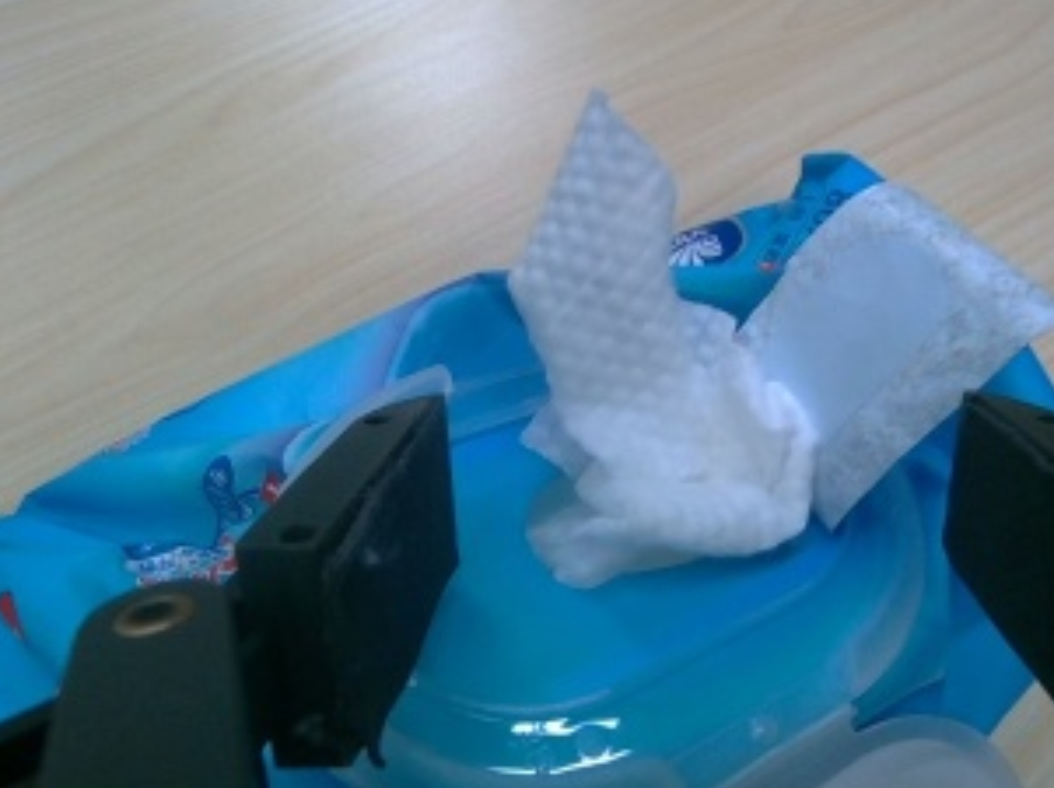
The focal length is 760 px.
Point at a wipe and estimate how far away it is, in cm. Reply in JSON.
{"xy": [674, 439], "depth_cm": 11.4}
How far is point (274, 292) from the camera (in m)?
0.208
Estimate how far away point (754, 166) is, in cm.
23.9
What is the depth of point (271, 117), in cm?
23.9
